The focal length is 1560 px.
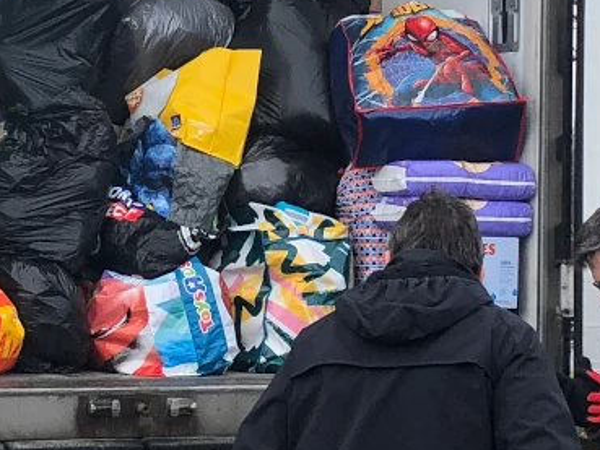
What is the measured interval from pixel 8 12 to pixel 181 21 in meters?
0.52

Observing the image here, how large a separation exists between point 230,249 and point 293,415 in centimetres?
181

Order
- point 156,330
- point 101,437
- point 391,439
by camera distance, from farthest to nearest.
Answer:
point 156,330 → point 101,437 → point 391,439

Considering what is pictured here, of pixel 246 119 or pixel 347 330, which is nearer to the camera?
pixel 347 330

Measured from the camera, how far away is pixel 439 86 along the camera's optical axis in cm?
417

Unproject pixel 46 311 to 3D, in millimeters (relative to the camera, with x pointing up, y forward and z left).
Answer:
(-223, 4042, 656)

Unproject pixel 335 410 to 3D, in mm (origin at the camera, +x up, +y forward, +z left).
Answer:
(-297, 2503, -57)

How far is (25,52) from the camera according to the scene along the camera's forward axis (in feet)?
14.4

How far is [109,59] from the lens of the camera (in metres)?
4.64

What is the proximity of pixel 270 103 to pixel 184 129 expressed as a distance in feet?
0.92

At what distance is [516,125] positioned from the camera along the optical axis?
411 cm

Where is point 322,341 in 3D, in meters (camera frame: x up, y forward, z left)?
(-0.19, 2.57, -0.04)

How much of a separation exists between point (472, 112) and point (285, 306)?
28.0 inches

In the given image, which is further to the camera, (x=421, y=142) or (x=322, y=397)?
(x=421, y=142)

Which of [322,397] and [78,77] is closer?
[322,397]

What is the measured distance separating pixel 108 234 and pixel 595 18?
4.98ft

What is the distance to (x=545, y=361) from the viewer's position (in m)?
2.52

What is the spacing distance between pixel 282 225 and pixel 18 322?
77 cm

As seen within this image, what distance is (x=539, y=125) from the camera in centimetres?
403

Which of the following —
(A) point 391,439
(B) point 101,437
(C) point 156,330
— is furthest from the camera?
(C) point 156,330

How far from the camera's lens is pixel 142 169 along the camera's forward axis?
4.44 meters

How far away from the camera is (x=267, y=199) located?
14.5ft

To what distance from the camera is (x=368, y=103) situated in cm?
425
